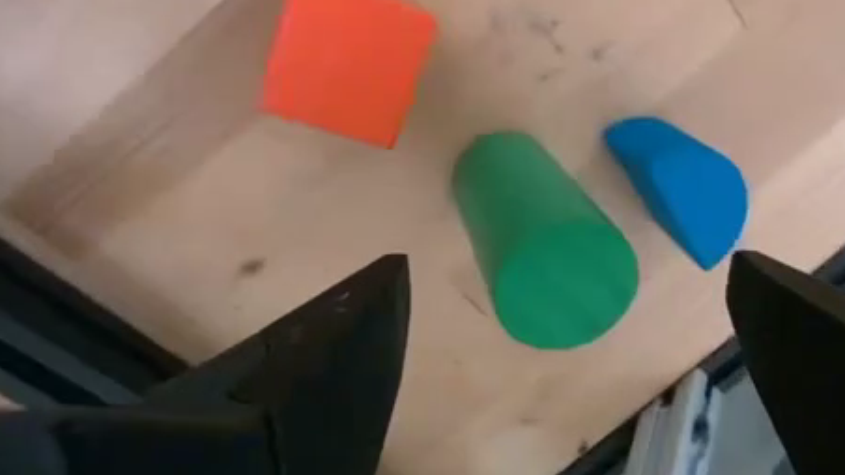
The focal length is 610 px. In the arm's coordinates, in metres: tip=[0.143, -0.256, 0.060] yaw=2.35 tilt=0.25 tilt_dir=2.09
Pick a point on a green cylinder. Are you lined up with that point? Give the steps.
Green cylinder: pixel (543, 240)
Going straight down, the gripper lands at: (546, 253)
Error right in the image ≈ 0.000 m
Error up in the image ≈ 0.003 m
Image right, in the arm's axes = (cos(yaw), sin(yaw)) = (cos(2.35), sin(2.35)) = (-0.703, 0.711)
Image up, in the arm's axes = (-sin(yaw), cos(yaw)) = (-0.711, -0.703)
Move = error right * image right + error up * image up = 0.000 * (-0.703, 0.711) + 0.003 * (-0.711, -0.703) = (-0.002, -0.002) m
New position = tip + move = (0.143, -0.256) + (-0.002, -0.002) = (0.141, -0.258) m
Distance to move = sqrt((-0.002)^2 + (-0.002)^2) = 0.003 m
Lined up (within 0.02 m)? 0.003 < 0.02, so yes
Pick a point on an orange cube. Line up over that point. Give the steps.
Orange cube: pixel (348, 57)
Going straight down, the gripper lands at: (546, 253)
Error right in the image ≈ -0.033 m
Error up in the image ≈ 0.036 m
Image right, in the arm's axes = (cos(yaw), sin(yaw)) = (cos(2.35), sin(2.35)) = (-0.703, 0.711)
Image up, in the arm's axes = (-sin(yaw), cos(yaw)) = (-0.711, -0.703)
Move = error right * image right + error up * image up = -0.033 * (-0.703, 0.711) + 0.036 * (-0.711, -0.703) = (-0.002, -0.049) m
New position = tip + move = (0.143, -0.256) + (-0.002, -0.049) = (0.141, -0.305) m
Distance to move = sqrt((-0.002)^2 + (-0.049)^2) = 0.049 m
Already lined up (within 0.02 m)? 0.049 >= 0.02, so no
